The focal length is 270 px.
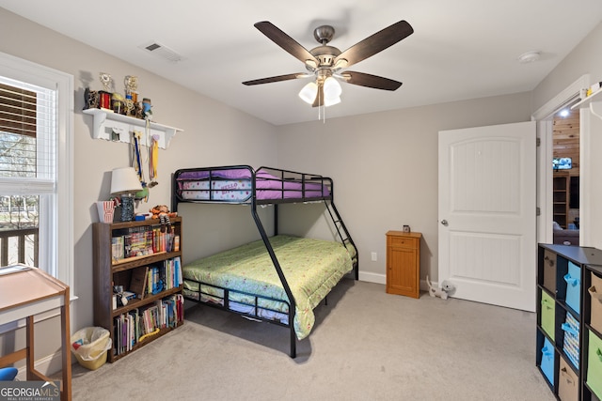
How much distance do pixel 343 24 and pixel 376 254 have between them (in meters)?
2.81

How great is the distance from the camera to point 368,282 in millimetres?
3721

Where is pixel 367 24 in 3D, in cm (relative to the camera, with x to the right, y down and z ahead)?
(43, -113, 175)

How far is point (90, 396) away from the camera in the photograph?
5.43 ft

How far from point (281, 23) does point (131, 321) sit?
2411mm

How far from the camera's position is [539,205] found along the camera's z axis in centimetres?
279

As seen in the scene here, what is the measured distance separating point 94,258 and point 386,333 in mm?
2438

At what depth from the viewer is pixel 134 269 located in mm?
2277

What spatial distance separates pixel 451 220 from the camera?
3.15m

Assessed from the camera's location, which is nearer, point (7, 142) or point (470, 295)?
point (7, 142)

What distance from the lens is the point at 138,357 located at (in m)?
2.04

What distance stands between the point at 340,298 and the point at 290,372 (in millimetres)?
1394

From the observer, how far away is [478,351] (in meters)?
2.11

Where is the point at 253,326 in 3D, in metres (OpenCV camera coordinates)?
(-0.44, 1.17, 2.53)

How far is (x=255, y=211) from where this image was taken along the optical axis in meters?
2.24

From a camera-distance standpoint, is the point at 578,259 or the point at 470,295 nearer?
the point at 578,259

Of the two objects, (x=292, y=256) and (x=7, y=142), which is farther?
(x=292, y=256)

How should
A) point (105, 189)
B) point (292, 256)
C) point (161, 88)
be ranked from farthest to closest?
point (292, 256), point (161, 88), point (105, 189)

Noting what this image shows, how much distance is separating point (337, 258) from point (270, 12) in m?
2.34

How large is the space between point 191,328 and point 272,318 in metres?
0.88

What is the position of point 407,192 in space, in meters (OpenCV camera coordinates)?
(1.38, -0.11, 3.51)

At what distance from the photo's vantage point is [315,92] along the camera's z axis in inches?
83.7

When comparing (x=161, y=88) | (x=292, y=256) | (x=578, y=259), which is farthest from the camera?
(x=292, y=256)
